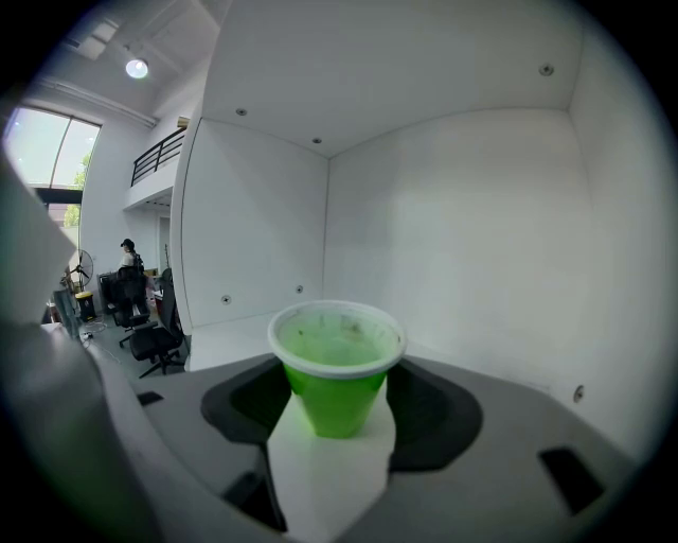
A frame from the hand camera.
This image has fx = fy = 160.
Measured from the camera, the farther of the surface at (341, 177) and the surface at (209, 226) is the surface at (341, 177).
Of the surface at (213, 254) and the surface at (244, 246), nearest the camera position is the surface at (213, 254).
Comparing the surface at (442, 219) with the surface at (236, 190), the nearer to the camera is the surface at (442, 219).
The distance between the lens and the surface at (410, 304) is 20.4 cm.
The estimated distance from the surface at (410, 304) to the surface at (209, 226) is 29.8 cm.
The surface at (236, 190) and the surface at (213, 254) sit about 9.9 cm from each other.
